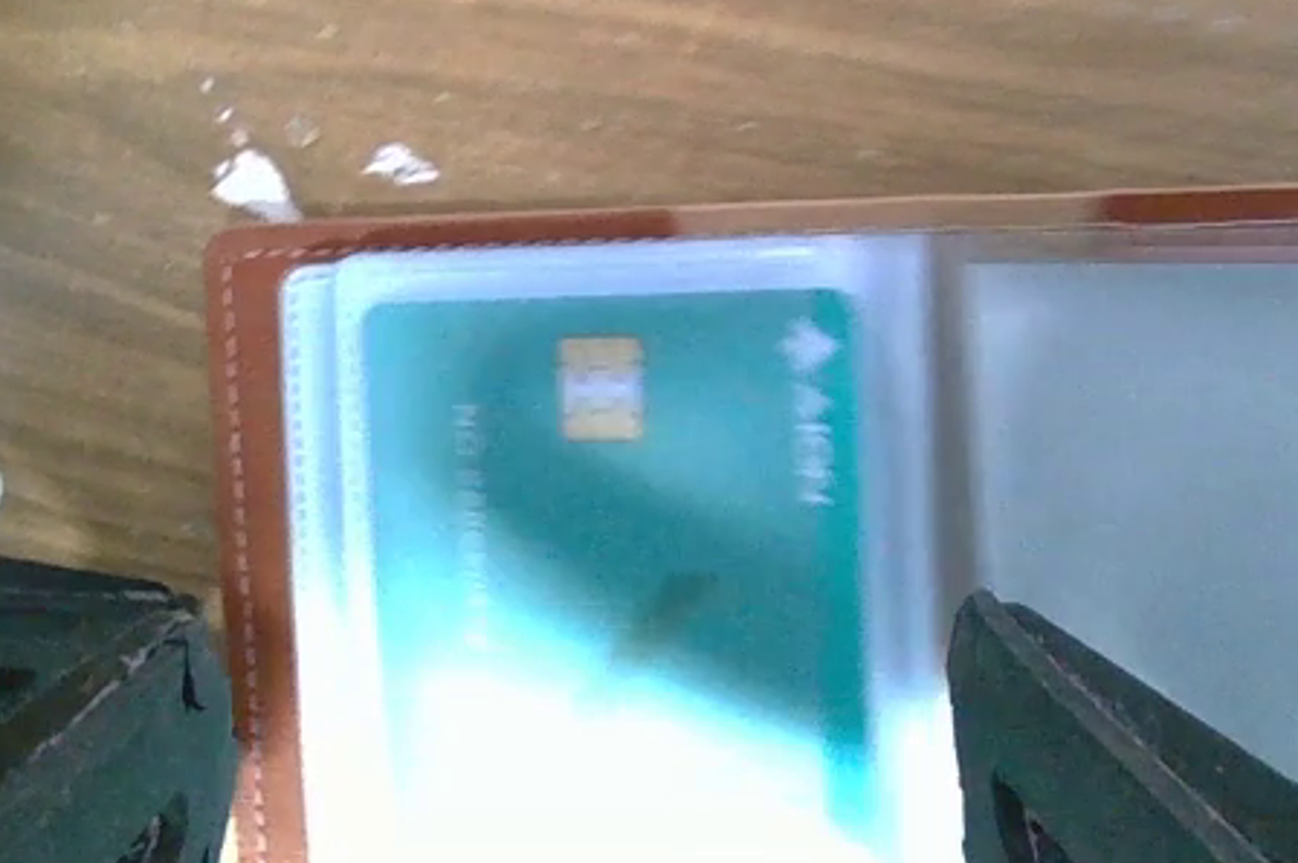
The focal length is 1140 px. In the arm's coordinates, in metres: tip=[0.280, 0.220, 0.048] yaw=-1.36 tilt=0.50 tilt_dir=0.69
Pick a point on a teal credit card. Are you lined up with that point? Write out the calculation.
Teal credit card: at (615, 485)
Going straight down, the gripper lands at: (647, 590)
Gap right in the image: about -0.003 m
Gap up in the image: about 0.011 m
Image right, in the arm's axes = (cos(yaw), sin(yaw)) = (cos(-1.36), sin(-1.36)) = (0.209, -0.978)
Image up, in the arm's axes = (-sin(yaw), cos(yaw)) = (0.978, 0.209)
Move = gap right * image right + gap up * image up = -0.003 * (0.209, -0.978) + 0.011 * (0.978, 0.209) = (0.010, 0.005) m
New position = tip + move = (0.280, 0.220) + (0.010, 0.005) = (0.290, 0.225) m
Distance to move = sqrt(0.010^2 + 0.005^2) = 0.011 m
Lined up (within 0.02 m)? 0.011 < 0.02, so yes
